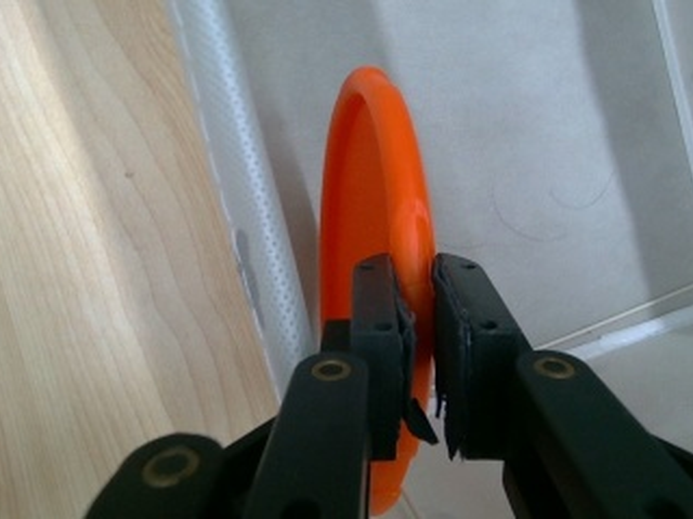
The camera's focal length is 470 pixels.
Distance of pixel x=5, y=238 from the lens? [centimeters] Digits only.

24.9

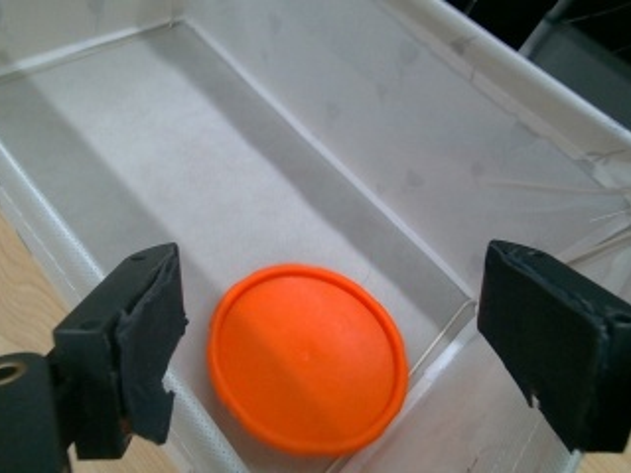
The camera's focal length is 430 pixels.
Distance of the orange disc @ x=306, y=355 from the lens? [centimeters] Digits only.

29.7

